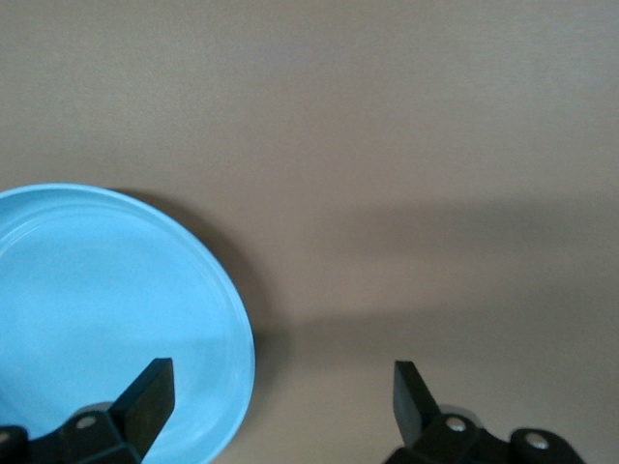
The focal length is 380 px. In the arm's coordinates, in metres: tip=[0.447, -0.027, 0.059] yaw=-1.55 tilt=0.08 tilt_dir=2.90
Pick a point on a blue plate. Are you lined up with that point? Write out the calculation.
Blue plate: pixel (110, 289)
Going straight down, the gripper lands at: (295, 308)
Error right in the image ≈ -0.114 m
Error up in the image ≈ 0.013 m
Image right, in the arm's axes = (cos(yaw), sin(yaw)) = (cos(-1.55), sin(-1.55)) = (0.021, -1.000)
Image up, in the arm's axes = (-sin(yaw), cos(yaw)) = (1.000, 0.021)
Move = error right · image right + error up · image up = -0.114 · (0.021, -1.000) + 0.013 · (1.000, 0.021) = (0.011, 0.114) m
New position = tip + move = (0.447, -0.027) + (0.011, 0.114) = (0.458, 0.087) m
Distance to move = √(0.011² + 0.114²) = 0.115 m
Lined up (within 0.02 m)? 0.115 ≥ 0.02, so no
